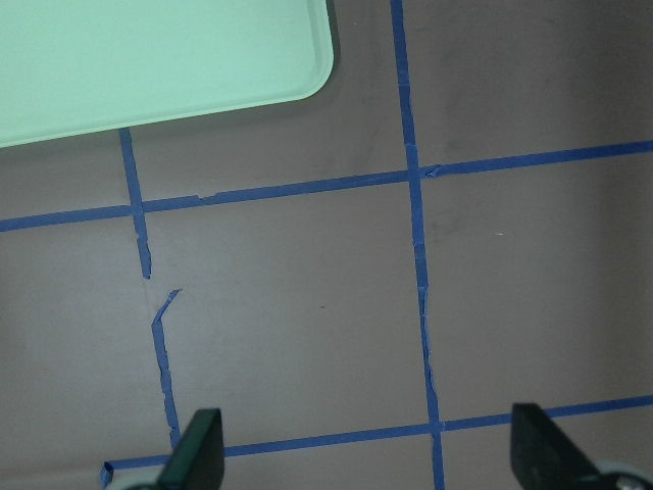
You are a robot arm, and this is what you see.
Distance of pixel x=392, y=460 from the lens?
Around 0.450 m.
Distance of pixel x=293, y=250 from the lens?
Around 0.423 m.
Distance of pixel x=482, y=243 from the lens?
Around 0.425 m.
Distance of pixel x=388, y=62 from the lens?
Around 0.403 m.
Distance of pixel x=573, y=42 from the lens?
Around 0.404 m.
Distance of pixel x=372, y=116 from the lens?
Around 0.409 m.
